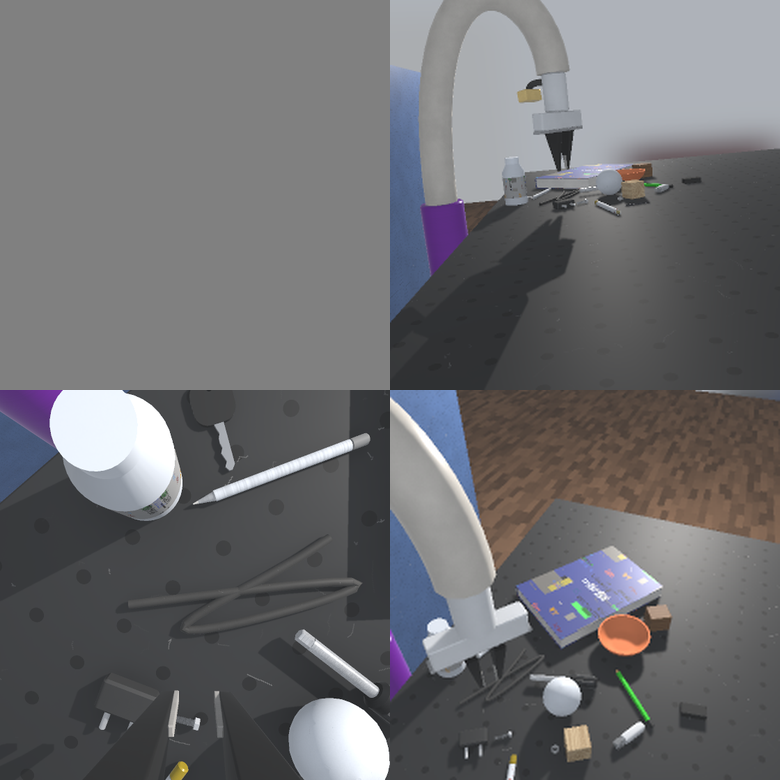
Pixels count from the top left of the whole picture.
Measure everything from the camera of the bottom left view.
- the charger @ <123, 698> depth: 20.9 cm
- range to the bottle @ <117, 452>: 10.7 cm
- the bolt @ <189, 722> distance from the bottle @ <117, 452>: 18.2 cm
